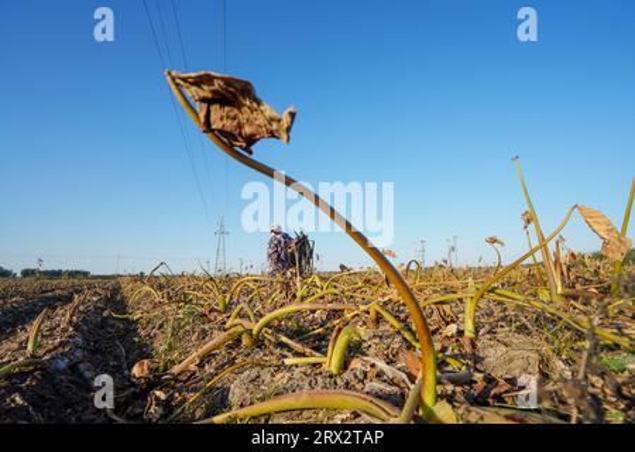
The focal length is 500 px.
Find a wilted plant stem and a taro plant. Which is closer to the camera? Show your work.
Wilted plant stem: at (541, 239), depth ≈ 113.8 cm
Taro plant: at (369, 249), depth ≈ 64.8 cm
Comparison: 64.8 < 113.8
Closer: taro plant
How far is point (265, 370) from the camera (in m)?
1.156
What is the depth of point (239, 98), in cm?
60.7
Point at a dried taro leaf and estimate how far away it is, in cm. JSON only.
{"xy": [234, 109], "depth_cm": 61.3}
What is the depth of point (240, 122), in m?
0.612
